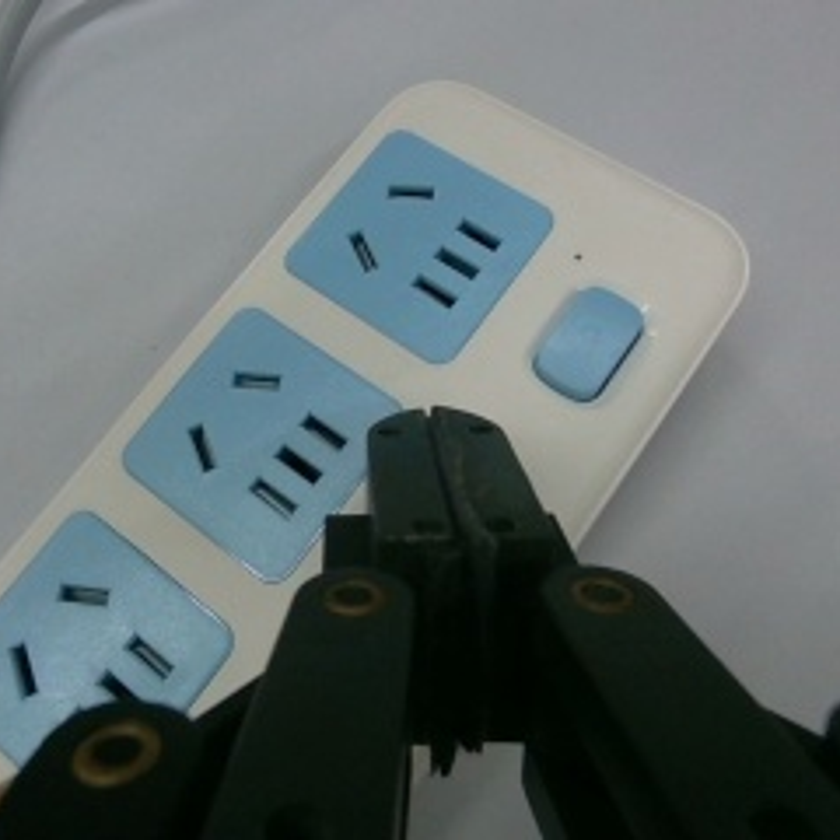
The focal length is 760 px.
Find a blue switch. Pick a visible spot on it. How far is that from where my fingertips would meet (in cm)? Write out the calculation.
Where the fingertips would meet: at (432, 471), depth ≈ 11.4 cm
Blue switch: at (596, 330), depth ≈ 11.8 cm
Forward = object depth − fingertip depth = 11.8 − 11.4 = 0.4 cm
Right of the fingertips ≈ 2.6 cm
Down from the fingertips ≈ -2.1 cm
Total distance = √(forward² + right² + down²) = √(0.4² + 2.6² + (-2.1)²) = 3.4 cm
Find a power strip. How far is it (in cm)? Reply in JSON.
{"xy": [488, 278], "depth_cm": 12.4}
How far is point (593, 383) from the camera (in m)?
0.116
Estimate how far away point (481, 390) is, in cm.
11.9
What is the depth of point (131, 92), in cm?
18.4
